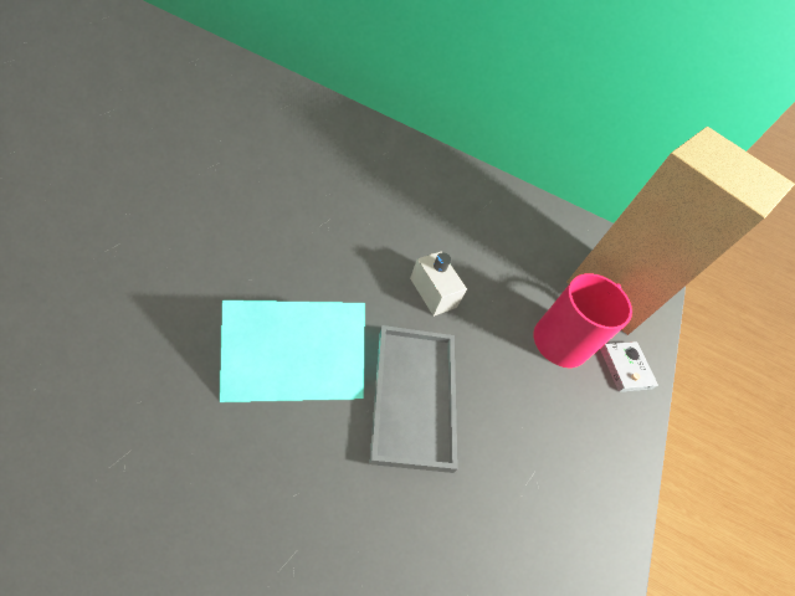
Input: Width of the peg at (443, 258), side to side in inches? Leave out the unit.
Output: 0.8
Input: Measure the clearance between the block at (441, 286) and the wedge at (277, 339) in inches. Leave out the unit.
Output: 4.0
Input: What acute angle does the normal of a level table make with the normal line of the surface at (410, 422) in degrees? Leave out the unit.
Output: 0
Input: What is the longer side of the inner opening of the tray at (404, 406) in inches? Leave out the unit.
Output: 6.2
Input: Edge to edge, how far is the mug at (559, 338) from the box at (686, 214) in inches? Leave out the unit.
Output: 0.6
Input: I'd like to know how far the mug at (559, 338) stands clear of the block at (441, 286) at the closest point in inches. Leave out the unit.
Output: 4.4
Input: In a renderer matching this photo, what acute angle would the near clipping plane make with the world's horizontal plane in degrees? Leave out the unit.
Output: 36
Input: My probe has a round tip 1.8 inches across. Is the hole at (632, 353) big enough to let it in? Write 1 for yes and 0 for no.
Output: 0
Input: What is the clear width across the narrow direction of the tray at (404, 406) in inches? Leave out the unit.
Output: 3.3
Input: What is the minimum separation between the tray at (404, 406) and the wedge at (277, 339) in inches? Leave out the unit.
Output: 0.5
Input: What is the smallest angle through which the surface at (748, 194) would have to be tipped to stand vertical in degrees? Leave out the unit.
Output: 90
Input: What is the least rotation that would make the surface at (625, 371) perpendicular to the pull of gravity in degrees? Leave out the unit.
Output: 3
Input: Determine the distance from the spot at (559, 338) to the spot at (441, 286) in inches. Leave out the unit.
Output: 6.4
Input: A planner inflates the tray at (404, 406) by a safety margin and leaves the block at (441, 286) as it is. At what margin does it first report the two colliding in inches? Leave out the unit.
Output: 1.4
